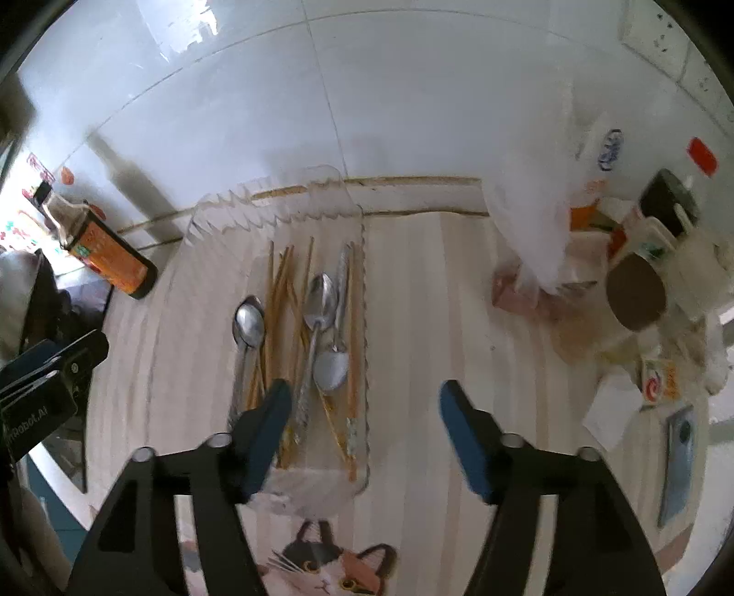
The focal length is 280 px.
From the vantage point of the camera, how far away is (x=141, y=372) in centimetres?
26.8

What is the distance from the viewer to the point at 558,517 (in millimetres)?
51

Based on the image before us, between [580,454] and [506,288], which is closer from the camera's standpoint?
[580,454]

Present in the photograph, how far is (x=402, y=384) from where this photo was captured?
0.239 meters

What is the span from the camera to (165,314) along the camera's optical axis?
295 mm

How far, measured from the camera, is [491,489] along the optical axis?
0.062m

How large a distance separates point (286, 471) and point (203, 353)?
0.153 metres

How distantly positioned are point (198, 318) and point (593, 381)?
17.06 inches

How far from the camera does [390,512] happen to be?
0.644 feet

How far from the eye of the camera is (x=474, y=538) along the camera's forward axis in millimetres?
177

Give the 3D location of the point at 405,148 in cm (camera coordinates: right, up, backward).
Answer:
(3.4, 15.7, -23.8)

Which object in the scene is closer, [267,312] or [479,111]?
[479,111]

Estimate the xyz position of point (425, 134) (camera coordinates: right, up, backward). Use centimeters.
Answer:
(5.0, 16.3, -21.8)

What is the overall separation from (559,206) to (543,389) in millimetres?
160

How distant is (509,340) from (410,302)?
0.102 meters

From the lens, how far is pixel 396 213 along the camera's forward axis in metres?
0.309

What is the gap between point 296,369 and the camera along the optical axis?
0.826 feet

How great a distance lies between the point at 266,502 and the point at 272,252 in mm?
263

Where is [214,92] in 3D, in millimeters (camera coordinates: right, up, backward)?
(-136, 192, -162)

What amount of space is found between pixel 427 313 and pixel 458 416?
17.3cm

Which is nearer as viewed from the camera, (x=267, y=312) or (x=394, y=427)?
(x=394, y=427)
